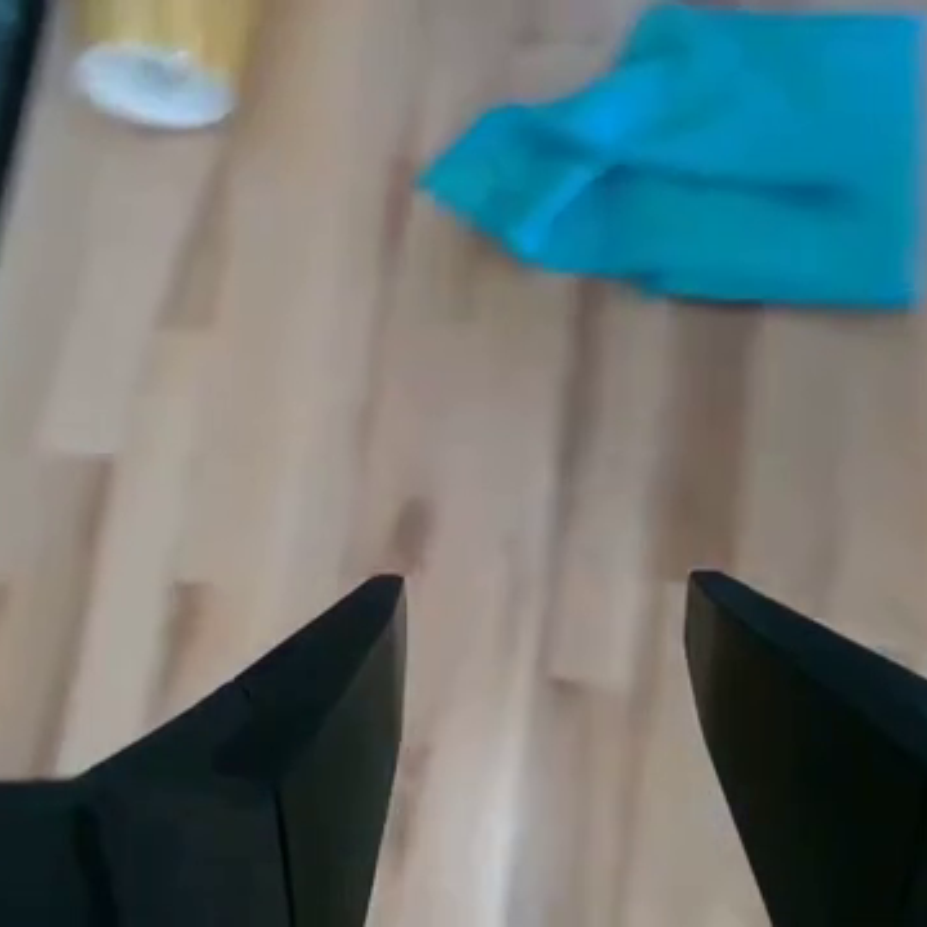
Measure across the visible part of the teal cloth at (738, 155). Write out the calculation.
Actual span ≈ 22.6 cm
Edge pixels: (456, 143), (926, 163)
Span in pixels = √((926 − 456)² + (163 − 143)²) = 470 px
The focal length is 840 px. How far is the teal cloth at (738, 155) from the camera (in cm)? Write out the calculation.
Distance = focal length × actual span ÷ span in pixels = 840 × 22.6 ÷ 470 = 40.4 cm
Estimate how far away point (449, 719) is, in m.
0.384
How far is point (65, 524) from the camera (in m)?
0.421
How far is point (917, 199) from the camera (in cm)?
38.6
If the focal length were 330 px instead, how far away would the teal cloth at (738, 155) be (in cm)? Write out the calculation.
Distance = focal length × actual span ÷ span in pixels = 330 × 22.6 ÷ 470 = 15.9 cm
